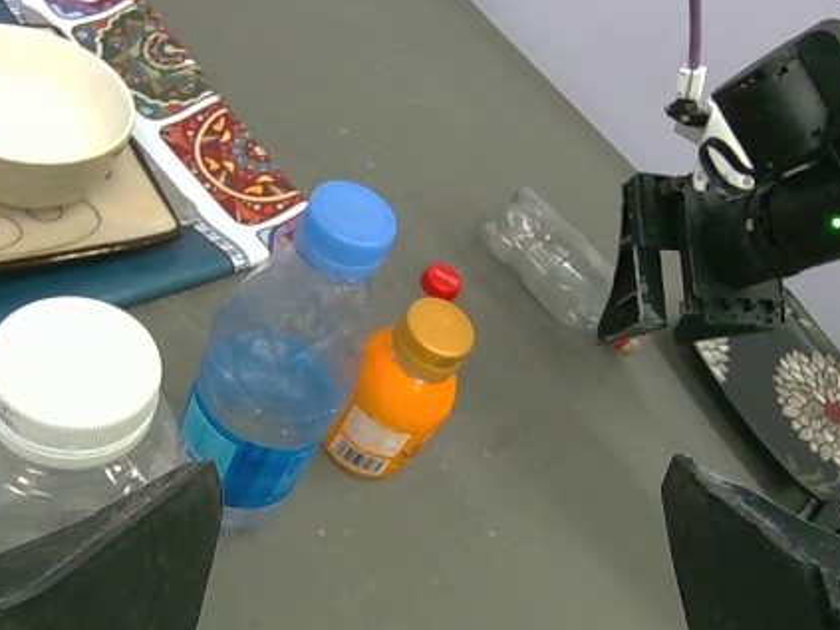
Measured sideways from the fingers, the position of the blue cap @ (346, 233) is 0.031 m to the left.
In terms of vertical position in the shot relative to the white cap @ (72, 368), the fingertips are further down.
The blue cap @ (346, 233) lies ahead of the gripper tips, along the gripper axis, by 0.124 m.
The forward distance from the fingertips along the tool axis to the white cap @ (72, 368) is 0.037 m.
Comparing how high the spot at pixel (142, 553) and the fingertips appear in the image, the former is lower.
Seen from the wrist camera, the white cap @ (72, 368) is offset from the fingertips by 0.087 m to the left.
